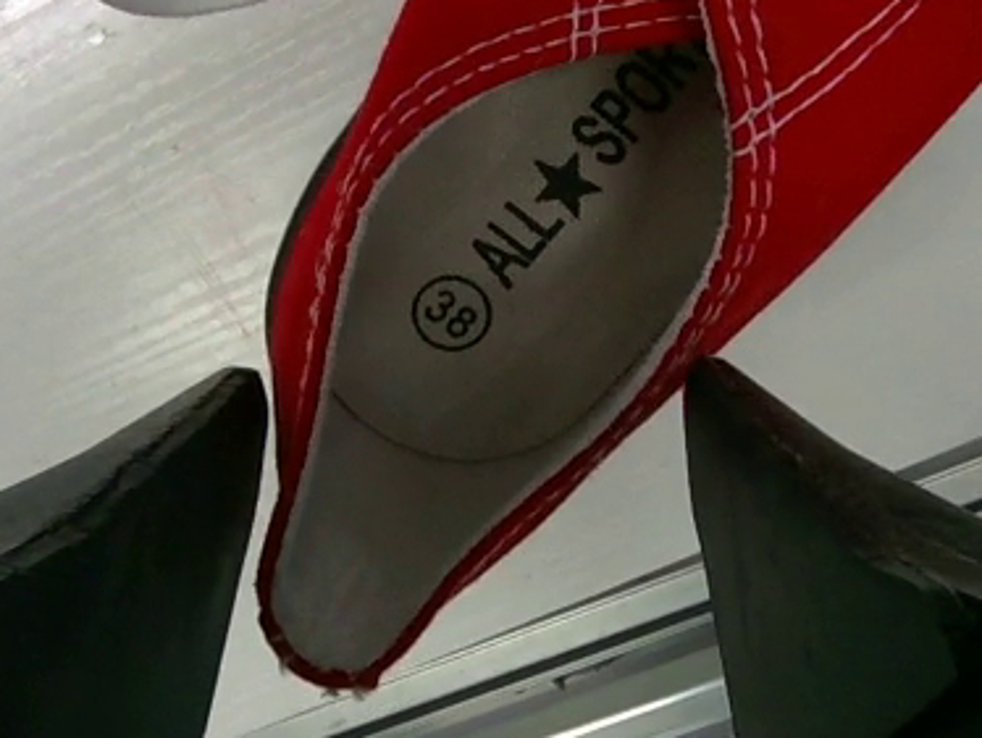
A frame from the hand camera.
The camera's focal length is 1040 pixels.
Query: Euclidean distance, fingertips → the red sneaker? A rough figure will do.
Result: The fingertips are 45 mm from the red sneaker.
